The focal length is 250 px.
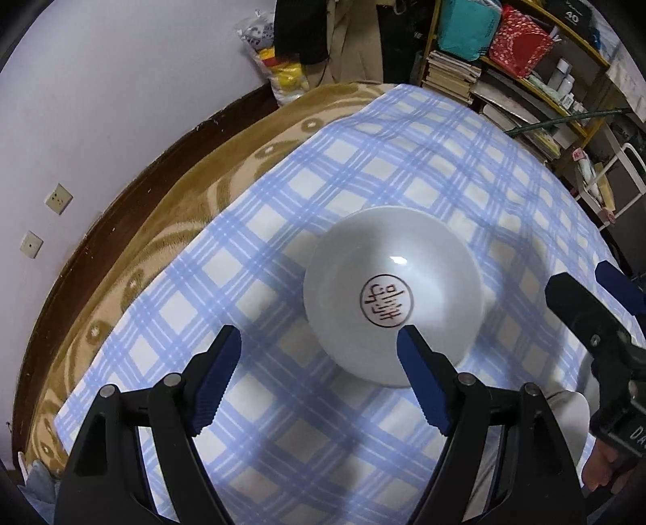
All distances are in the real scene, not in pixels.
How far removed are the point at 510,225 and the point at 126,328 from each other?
40.6 cm

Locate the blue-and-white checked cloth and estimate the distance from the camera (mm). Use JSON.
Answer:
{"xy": [363, 170], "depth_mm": 237}

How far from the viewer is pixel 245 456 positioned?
0.137 meters

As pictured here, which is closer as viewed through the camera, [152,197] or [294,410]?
[294,410]

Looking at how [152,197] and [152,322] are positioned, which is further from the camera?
[152,197]

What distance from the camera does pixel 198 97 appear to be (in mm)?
698

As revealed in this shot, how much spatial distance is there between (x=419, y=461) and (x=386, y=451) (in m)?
0.033

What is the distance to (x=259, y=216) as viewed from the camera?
0.224 m

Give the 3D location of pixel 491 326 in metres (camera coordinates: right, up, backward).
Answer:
(0.148, -0.055, -0.172)

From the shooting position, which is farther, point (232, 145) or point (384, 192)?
point (232, 145)

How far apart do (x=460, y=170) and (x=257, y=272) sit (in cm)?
24.5

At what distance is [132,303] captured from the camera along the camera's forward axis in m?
0.187

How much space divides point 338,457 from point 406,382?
85mm

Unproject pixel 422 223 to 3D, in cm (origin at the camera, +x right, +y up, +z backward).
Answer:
(7.0, 2.7, -15.9)

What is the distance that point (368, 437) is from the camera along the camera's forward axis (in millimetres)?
147

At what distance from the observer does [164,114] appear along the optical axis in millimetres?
643

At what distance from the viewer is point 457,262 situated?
0.500 ft

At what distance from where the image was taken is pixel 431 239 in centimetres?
16.2
